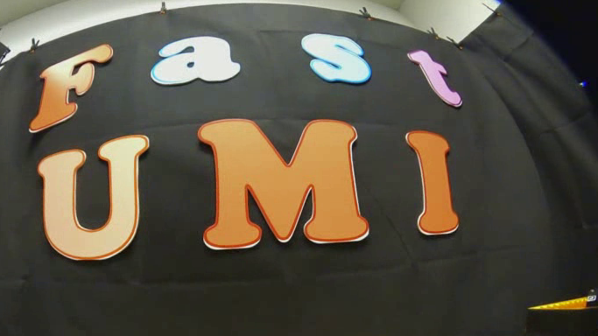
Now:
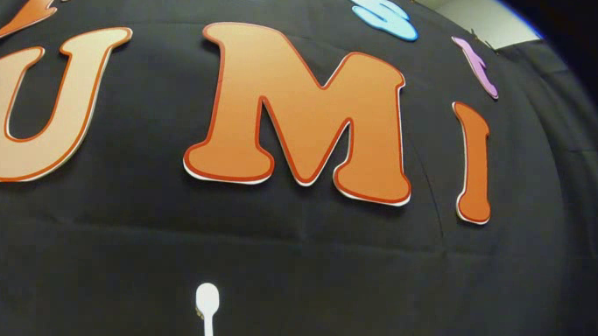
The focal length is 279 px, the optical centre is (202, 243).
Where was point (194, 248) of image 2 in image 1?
[220, 291]
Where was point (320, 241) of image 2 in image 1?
[304, 278]
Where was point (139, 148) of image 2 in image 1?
[172, 233]
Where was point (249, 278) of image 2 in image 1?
[256, 308]
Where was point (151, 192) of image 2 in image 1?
[184, 260]
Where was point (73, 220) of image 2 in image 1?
[139, 281]
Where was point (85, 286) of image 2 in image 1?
[152, 320]
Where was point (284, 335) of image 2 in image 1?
out of view
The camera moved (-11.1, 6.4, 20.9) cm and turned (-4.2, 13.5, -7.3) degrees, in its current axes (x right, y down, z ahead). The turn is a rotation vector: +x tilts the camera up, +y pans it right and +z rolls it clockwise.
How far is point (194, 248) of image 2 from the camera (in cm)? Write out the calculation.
Match in image 1: (220, 291)
Lens distortion: too large to triangulate
Estimated depth ≈ 38.9 cm
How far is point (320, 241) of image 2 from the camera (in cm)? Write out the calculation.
Match in image 1: (304, 278)
Lens distortion: too large to triangulate
Estimated depth ≈ 40.0 cm
